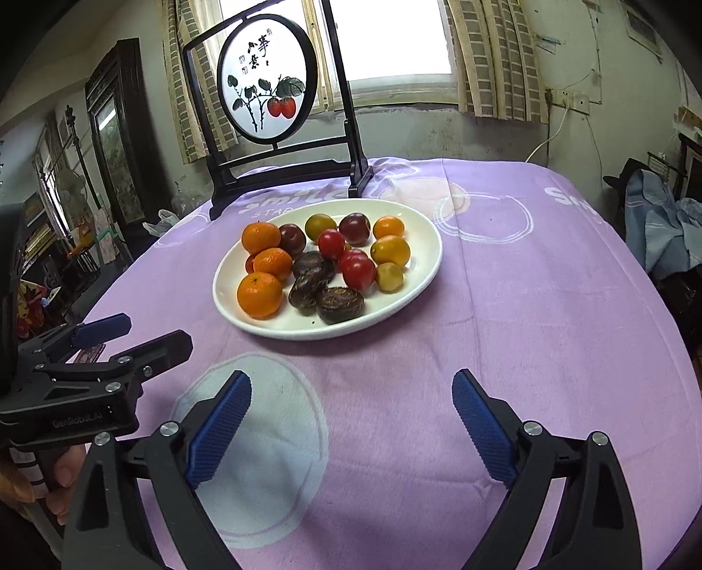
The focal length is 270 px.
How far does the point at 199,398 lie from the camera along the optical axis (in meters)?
0.206

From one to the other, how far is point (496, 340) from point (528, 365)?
35mm

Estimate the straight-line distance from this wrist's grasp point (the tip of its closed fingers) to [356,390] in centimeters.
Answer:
7.3

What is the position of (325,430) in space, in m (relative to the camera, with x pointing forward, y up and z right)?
(0.173, -0.092, -0.019)

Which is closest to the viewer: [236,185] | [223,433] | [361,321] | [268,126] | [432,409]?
[223,433]

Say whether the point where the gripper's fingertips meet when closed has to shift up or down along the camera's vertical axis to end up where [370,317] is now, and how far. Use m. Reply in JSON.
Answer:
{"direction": "up", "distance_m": 0.023}

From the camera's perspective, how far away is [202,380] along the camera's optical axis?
0.726 ft

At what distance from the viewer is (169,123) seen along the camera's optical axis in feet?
3.400

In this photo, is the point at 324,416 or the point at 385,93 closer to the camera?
the point at 324,416

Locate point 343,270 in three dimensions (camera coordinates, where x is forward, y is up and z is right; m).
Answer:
(0.247, 0.026, -0.008)

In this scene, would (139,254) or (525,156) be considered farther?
(139,254)

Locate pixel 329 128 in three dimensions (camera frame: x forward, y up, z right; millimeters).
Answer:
(982, 724, -99)

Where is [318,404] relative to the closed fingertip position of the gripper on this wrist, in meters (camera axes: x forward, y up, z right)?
(0.061, -0.042, -0.026)

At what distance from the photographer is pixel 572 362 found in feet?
0.530

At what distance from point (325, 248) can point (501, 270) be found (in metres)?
0.187

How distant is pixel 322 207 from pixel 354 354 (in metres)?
0.248

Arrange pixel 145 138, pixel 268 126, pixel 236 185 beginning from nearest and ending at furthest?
pixel 268 126
pixel 236 185
pixel 145 138

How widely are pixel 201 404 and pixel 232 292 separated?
0.221 m

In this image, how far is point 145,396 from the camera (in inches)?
8.29

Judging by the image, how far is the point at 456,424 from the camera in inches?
6.25

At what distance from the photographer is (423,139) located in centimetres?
93.3

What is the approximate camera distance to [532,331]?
0.639ft

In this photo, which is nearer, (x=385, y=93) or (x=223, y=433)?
(x=223, y=433)

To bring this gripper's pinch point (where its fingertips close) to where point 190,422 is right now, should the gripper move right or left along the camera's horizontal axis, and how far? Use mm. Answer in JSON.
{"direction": "left", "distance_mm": 55}

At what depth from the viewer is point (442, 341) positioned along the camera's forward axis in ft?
0.697

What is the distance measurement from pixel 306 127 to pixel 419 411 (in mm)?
1192

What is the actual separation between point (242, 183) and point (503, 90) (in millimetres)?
842
